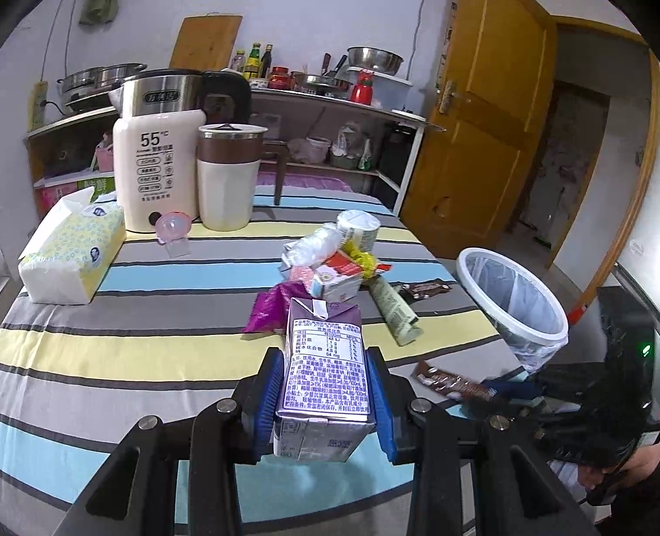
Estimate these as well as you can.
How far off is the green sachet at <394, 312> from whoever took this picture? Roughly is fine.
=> ~0.25 meters
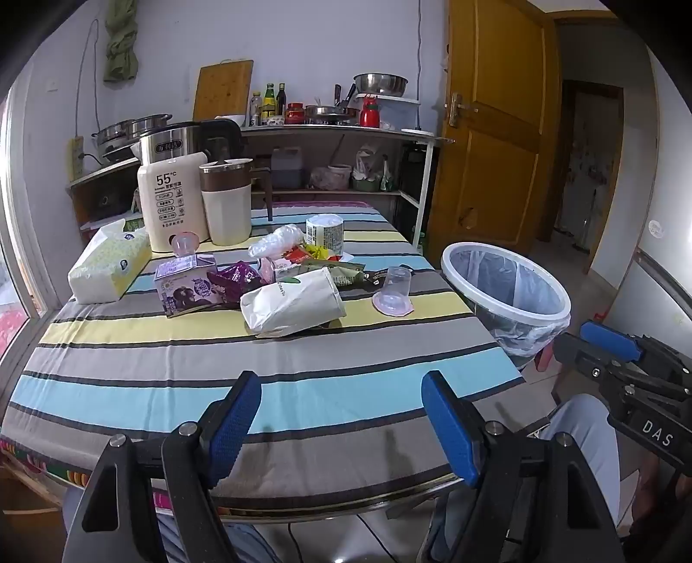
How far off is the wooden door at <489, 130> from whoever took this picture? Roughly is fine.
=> ~0.99 meters
